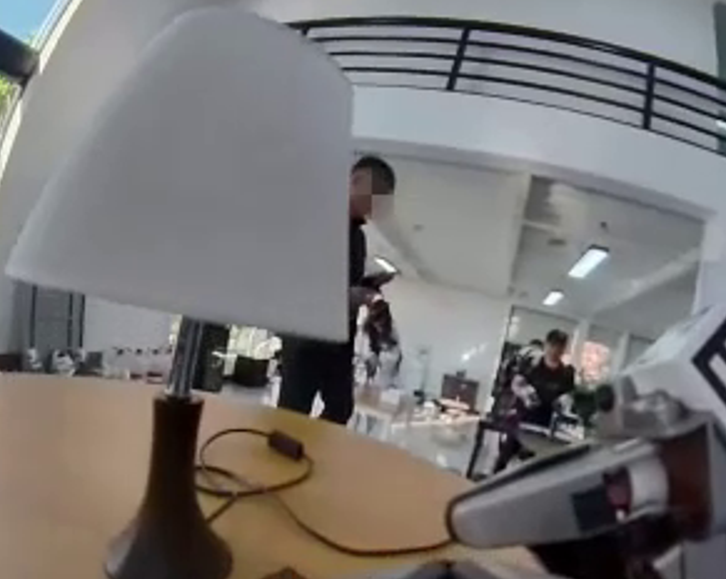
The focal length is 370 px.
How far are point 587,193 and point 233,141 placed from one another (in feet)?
11.088

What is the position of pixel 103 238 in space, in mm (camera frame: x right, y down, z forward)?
(-100, -23, 138)

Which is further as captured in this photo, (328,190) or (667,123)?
(667,123)

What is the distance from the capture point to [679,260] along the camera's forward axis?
3077 millimetres

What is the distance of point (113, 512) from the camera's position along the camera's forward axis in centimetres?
26.3

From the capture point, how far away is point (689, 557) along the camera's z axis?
9.2 cm

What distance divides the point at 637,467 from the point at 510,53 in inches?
131.55

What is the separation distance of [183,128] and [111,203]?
0.045 m

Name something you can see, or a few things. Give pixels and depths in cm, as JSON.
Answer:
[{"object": "lamp", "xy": [180, 195], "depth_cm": 15.6}]

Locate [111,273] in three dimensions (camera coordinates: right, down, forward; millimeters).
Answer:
(-95, -10, 136)

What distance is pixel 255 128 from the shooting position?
0.595ft

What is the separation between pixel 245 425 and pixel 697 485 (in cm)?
59.7

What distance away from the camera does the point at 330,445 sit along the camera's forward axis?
1.912 feet

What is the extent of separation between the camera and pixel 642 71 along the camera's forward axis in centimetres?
231.3

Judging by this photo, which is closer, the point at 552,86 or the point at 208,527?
the point at 208,527

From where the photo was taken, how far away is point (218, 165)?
168 millimetres

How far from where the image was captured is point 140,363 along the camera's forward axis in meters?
3.777
